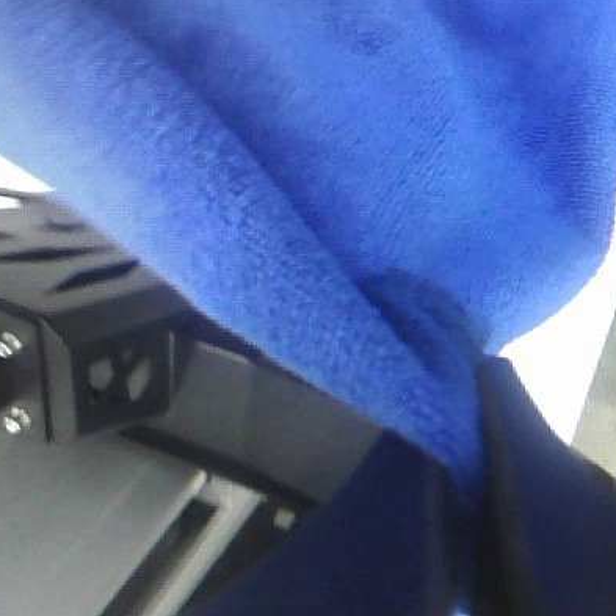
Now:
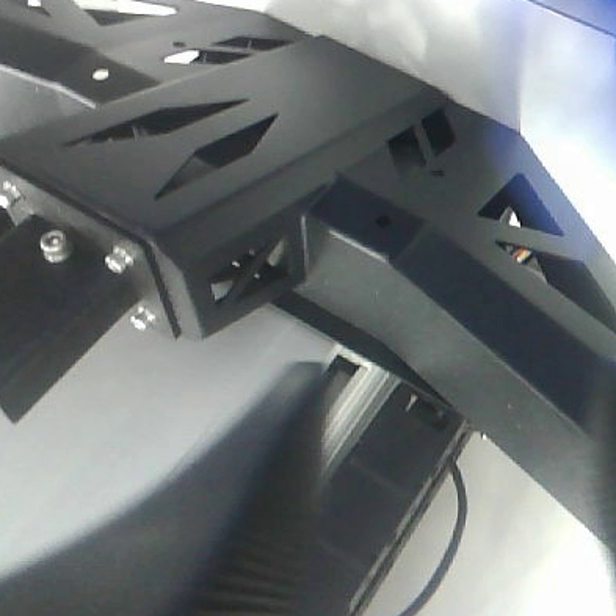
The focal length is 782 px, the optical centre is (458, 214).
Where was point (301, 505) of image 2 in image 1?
on the gripper
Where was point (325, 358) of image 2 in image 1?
[181, 492]
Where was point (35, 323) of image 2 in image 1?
out of view
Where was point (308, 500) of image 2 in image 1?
on the gripper
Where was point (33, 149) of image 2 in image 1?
out of view
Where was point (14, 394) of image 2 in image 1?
out of view
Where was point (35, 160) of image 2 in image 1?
out of view
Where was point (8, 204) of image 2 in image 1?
out of view
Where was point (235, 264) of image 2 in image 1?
[111, 362]
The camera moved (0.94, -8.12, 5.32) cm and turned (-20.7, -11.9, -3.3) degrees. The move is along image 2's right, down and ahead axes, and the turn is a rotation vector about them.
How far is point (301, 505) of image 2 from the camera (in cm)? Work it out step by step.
Same point in image 1: it moves with the camera, so can't triangulate
Depth by eye ≈ 10.4 cm
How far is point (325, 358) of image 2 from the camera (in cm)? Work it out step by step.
Same point in image 1: (181, 492)
Lens distortion: small
Without the rotation = (181, 492) rotated by (20.7, 11.9, 3.3) degrees = (359, 182)
Parallax in y = 182 - 358 = -176 px
Pixels from centre = 182 - 214 = -32 px
Depth = (focal length · move down - pixels from centre · move ahead) / parallax = (782 · (-8.12) - (-32) · 5.32) / (-176) = (-6349.84 - (-170.24)) / (-176) = -6179.6 / (-176) = 35.1 cm
